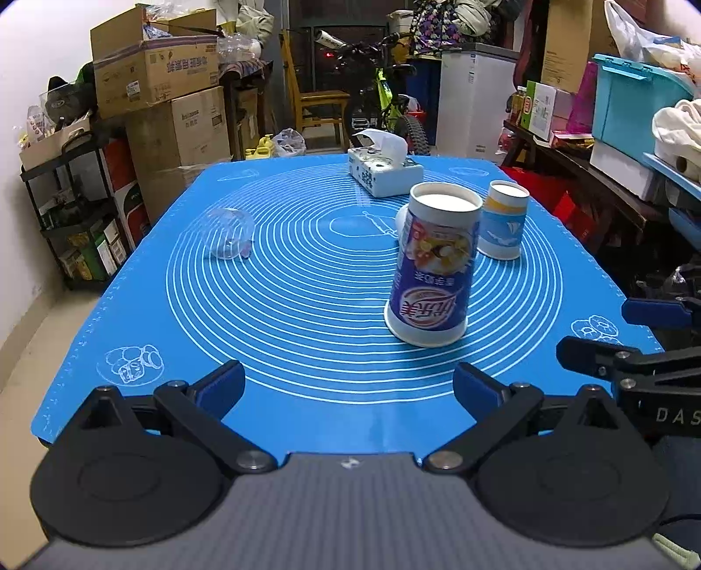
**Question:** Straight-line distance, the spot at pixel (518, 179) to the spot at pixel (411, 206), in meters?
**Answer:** Approx. 1.098 meters

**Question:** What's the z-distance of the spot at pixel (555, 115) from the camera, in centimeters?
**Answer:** Approx. 85.4 centimeters

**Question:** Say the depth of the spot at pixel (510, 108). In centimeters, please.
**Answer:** Approx. 121.3 centimeters

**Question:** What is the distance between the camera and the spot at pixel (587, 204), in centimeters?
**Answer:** Approx. 87.2 centimeters

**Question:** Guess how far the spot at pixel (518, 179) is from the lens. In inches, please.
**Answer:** Approx. 42.7 inches

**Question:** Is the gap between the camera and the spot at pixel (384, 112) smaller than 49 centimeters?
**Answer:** No

